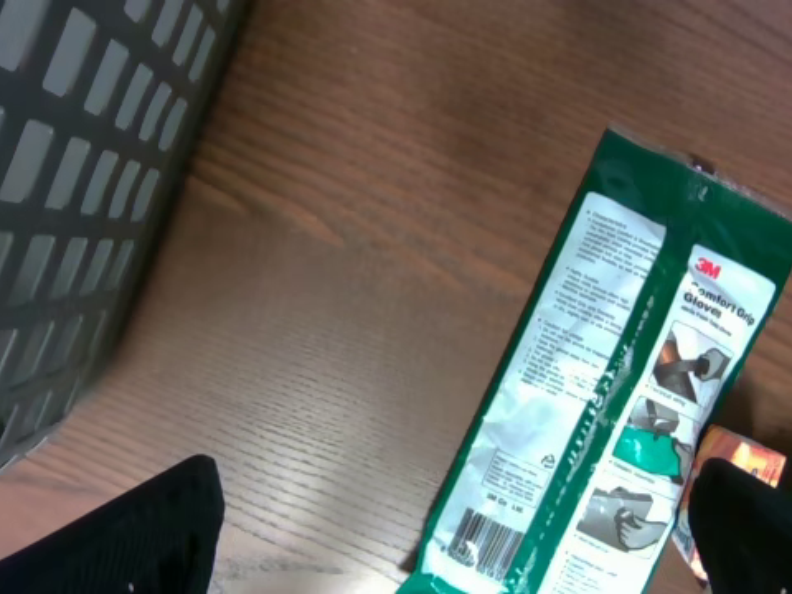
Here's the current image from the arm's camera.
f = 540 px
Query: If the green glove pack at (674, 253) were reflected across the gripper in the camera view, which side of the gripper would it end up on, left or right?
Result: Left.
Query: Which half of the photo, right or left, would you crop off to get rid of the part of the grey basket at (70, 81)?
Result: Left.
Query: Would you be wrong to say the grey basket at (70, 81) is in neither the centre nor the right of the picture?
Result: No.
